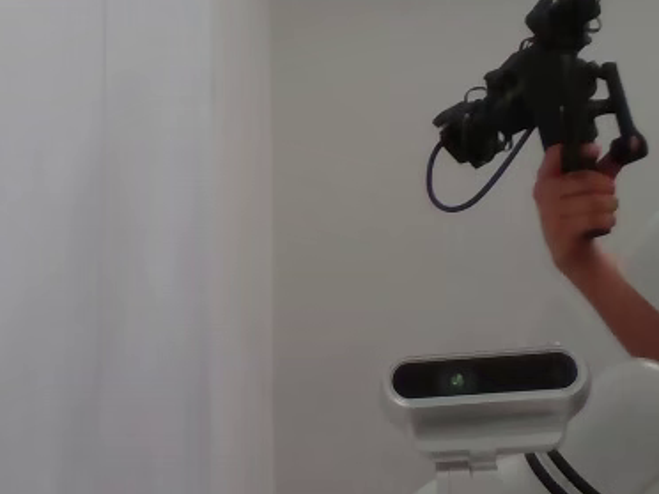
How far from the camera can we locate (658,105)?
173.8 centimetres

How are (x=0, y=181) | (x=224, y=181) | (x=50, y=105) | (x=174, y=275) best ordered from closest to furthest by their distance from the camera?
(x=0, y=181)
(x=50, y=105)
(x=174, y=275)
(x=224, y=181)

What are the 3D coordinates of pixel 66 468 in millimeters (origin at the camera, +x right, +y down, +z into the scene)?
(-224, 189, 913)

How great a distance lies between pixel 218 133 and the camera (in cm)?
145.8

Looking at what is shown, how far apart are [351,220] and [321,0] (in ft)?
1.28

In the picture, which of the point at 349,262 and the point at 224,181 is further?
the point at 349,262

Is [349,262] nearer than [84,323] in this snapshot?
No

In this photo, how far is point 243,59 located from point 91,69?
2.030 ft

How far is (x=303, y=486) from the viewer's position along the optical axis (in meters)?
1.67

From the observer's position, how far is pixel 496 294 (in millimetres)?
1669

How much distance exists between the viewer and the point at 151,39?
3.940ft

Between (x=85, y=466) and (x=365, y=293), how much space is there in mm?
815

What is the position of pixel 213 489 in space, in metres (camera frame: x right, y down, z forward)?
(-0.143, 0.300, 1.333)

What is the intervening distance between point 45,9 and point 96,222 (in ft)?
0.67

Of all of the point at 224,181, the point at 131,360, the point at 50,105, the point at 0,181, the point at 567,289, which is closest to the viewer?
the point at 0,181

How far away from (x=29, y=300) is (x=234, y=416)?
635 mm

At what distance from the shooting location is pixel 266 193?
1713 millimetres

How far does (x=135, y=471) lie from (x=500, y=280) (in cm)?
77.3

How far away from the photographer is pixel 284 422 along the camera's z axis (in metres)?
1.70

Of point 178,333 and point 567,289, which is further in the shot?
point 567,289

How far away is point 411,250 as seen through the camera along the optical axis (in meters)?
1.71

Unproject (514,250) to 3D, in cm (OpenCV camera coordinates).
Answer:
(28.3, 0.5, 167.7)

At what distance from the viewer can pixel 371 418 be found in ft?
5.48
